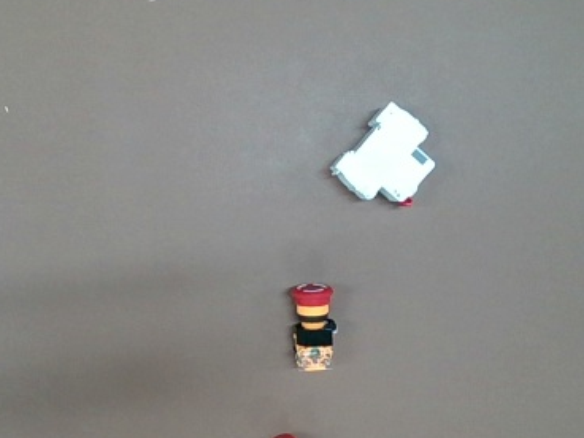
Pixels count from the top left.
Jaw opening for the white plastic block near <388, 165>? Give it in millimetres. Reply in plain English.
From the image, the width of the white plastic block near <388, 165> is estimated at 79 millimetres.
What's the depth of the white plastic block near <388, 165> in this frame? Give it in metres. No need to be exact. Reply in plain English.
Measured from the camera, the white plastic block near <388, 165> is 0.53 metres away.
